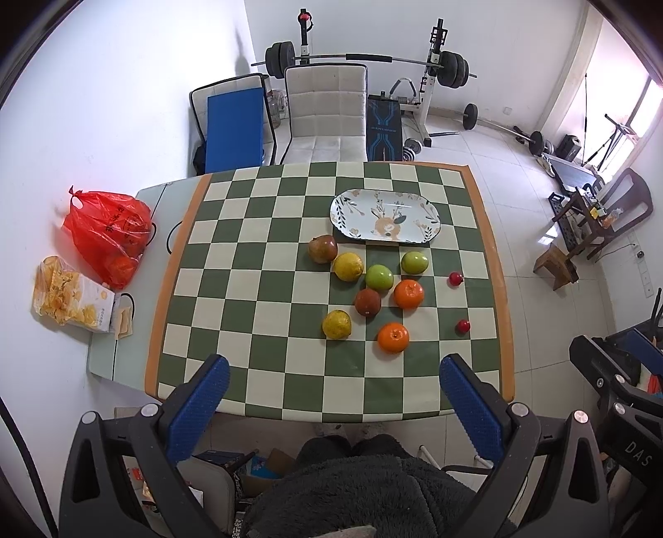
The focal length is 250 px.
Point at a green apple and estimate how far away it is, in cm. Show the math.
Location: (378, 275)
Edges: (365, 277), (393, 277)
Span in pixels = 393 - 365 = 28 px
Physical span ≈ 5.8 cm
Distance from the camera = focal length · physical span / span in pixels = 250 · 5.8 / 28 = 51.8 cm
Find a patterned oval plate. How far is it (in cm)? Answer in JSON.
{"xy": [362, 213], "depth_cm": 61.4}
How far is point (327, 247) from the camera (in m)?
0.53
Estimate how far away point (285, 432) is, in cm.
102.8
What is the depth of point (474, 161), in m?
1.73
